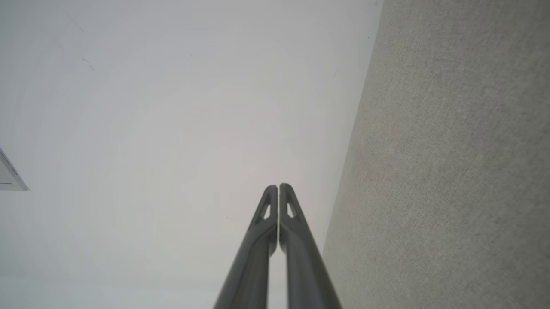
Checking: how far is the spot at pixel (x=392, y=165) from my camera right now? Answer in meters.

0.248

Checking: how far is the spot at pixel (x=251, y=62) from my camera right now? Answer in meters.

0.489

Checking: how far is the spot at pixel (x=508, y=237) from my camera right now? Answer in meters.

0.120

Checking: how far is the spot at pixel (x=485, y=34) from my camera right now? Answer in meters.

0.138

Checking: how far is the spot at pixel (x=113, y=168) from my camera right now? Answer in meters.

0.581

